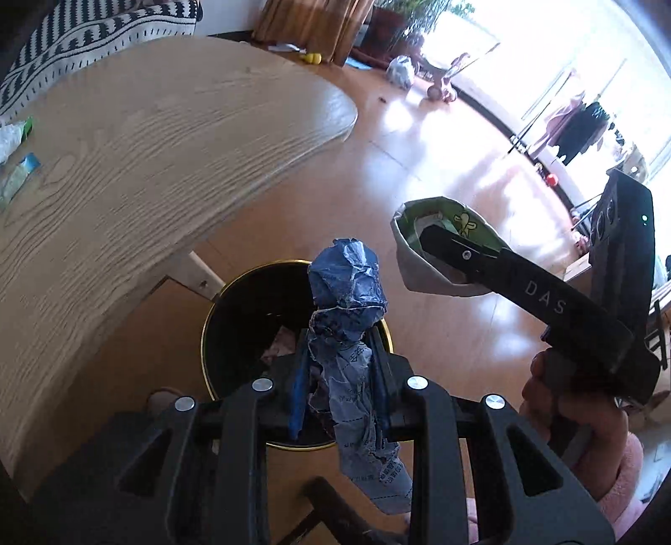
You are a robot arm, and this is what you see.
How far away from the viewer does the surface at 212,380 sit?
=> Approx. 248 millimeters.
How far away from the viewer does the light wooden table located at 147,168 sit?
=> Approx. 125 millimeters.
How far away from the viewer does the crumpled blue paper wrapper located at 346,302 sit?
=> Approx. 97 millimeters.
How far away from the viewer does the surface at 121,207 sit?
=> Approx. 108 millimeters.
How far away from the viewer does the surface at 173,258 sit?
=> Approx. 114 millimeters.
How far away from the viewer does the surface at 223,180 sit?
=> Approx. 140 millimeters.
